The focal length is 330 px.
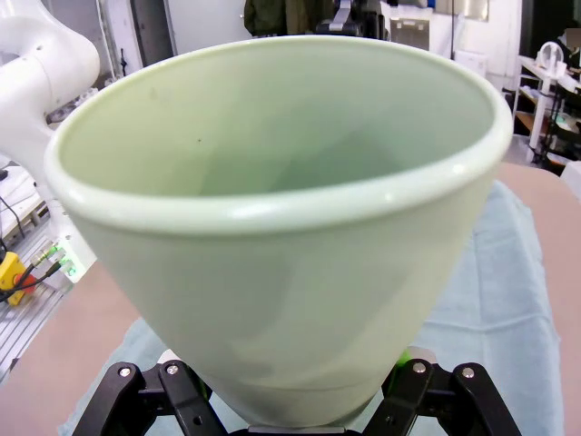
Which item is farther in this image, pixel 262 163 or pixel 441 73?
pixel 262 163

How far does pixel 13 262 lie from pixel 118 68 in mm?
3259

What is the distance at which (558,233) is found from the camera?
29.1 cm

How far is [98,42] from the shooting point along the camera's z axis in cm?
241.7

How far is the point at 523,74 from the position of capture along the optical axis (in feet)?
7.108

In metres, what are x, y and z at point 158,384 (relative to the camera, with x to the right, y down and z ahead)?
(-0.042, 0.049, 0.088)

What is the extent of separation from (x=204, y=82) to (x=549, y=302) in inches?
12.23

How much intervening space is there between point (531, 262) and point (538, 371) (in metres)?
0.114

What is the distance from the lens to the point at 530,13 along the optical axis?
2261 millimetres

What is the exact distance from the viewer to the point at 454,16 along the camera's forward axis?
2.600m

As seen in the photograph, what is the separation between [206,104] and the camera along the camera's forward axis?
0.104 metres

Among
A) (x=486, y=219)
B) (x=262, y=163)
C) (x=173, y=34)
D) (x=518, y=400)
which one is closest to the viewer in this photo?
(x=262, y=163)

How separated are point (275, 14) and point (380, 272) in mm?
3594

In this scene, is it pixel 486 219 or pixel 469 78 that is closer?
pixel 469 78

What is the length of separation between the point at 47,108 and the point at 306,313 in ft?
1.686

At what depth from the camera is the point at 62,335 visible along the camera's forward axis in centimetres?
25.3

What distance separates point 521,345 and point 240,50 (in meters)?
0.251

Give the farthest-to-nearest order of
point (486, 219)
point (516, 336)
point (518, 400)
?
point (486, 219)
point (516, 336)
point (518, 400)

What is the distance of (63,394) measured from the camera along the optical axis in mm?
203

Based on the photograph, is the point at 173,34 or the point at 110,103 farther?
the point at 173,34

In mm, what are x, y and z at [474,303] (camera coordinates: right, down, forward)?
(144, 62, 231)

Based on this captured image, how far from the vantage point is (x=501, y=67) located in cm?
276.2

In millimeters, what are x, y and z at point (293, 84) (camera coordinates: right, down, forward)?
(0, -49, 108)
